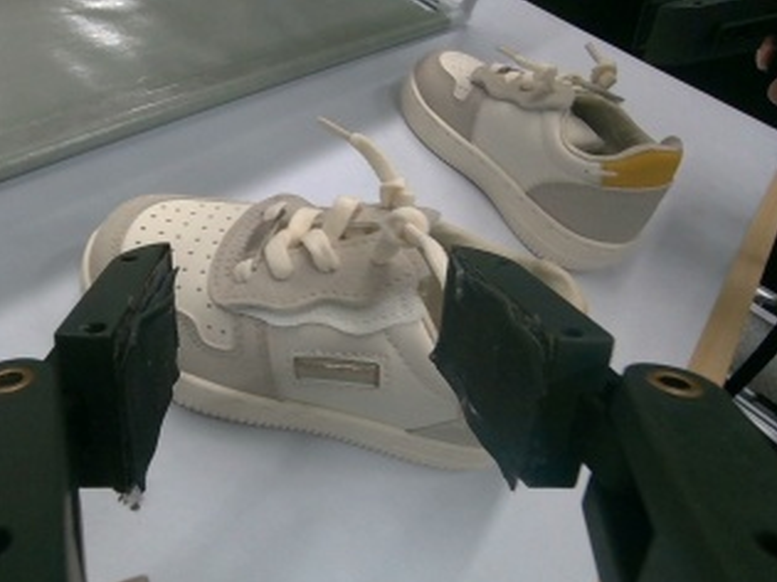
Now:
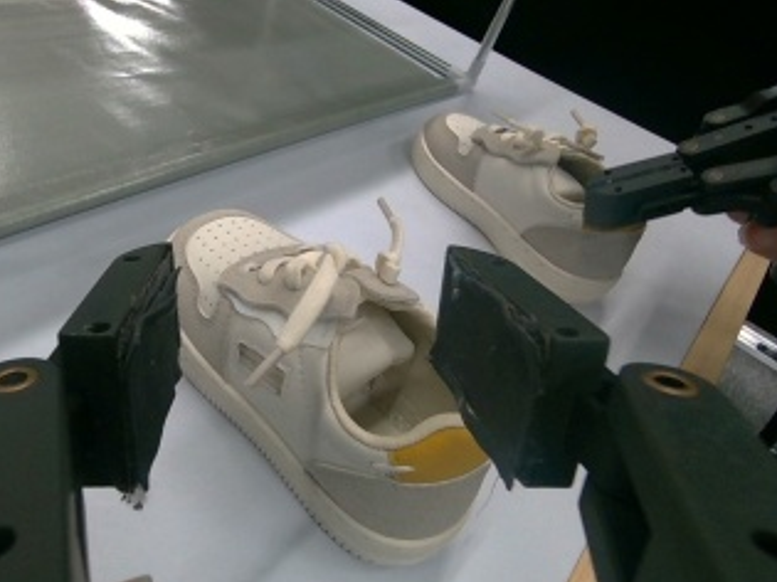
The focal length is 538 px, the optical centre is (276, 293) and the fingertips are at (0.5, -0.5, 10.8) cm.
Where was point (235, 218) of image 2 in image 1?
[184, 201]
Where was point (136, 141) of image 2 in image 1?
[76, 91]
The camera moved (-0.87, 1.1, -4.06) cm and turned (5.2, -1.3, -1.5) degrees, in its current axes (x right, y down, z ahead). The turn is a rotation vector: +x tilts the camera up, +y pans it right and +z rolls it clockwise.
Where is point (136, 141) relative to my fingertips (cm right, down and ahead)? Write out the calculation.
Match in image 1: (76, 91)
Lens distortion: small
Corrected for the turn = (76, 91) rotated by (-5.2, 1.3, 1.5) degrees = (100, 142)
Shift in x = 100 - 136 = -36 px
Pixels from centre = 100 - 276 = -176 px
Depth = (focal length * move right - pixels from centre * move ahead) / shift = (538 * (-0.87) - (-176) * (-4.06)) / (-36) = (-468.06 - 714.56) / (-36) = -1182.62 / (-36) = 32.9 cm
Right of the camera = (x - centre x) * depth / focal length = (136 - 276) * 32.9 / 538 = -8.6 cm
Down from the camera = (y - centre y) * depth / focal length = (141 - 293) * 32.9 / 538 = -9.3 cm
From the fingertips = (right, down, depth) - fingertips = (-8.6, -9.3, 32.9) - (0.5, -0.5, 10.8) = (-9.1, -8.8, 22.1) cm
If I closed now, would that point be between the fingertips? no
